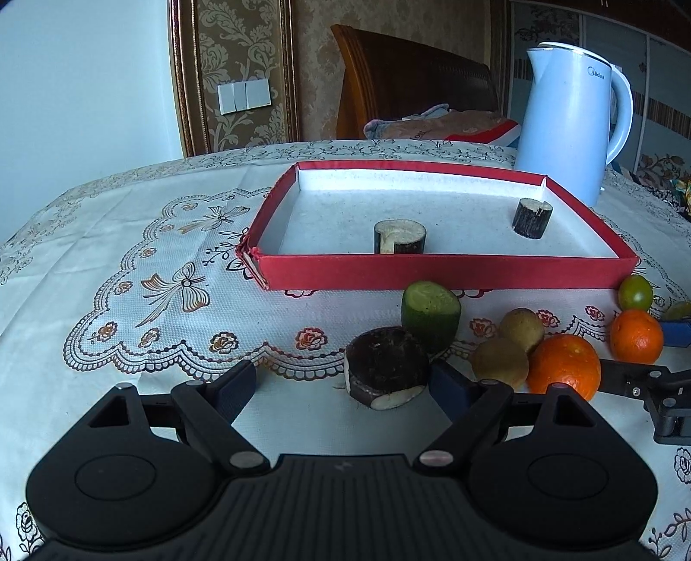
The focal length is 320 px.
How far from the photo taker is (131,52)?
0.52 m

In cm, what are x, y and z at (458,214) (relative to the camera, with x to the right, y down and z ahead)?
(11.5, -7.3, 30.5)

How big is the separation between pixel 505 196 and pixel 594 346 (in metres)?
0.23

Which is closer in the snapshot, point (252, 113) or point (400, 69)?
point (252, 113)

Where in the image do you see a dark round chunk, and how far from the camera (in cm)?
[384, 367], 14.1 cm

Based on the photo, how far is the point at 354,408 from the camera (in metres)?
0.15

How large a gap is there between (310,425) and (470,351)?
98 mm

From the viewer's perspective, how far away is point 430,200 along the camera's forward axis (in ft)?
1.08

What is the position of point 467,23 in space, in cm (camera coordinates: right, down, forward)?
(87.3, -184.8, 156.7)

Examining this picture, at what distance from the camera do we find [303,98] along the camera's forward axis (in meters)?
1.00

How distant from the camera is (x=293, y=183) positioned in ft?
1.08

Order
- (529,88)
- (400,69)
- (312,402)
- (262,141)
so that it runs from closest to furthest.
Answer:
(312,402)
(262,141)
(400,69)
(529,88)

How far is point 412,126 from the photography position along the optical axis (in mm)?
1037

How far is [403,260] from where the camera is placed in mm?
191

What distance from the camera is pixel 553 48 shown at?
10.61 inches

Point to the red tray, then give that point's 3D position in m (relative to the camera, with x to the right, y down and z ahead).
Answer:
(432,271), at (0.056, -0.010, 0.199)

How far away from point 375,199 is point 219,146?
0.68 m

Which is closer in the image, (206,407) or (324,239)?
(206,407)

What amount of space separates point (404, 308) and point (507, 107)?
12.152ft
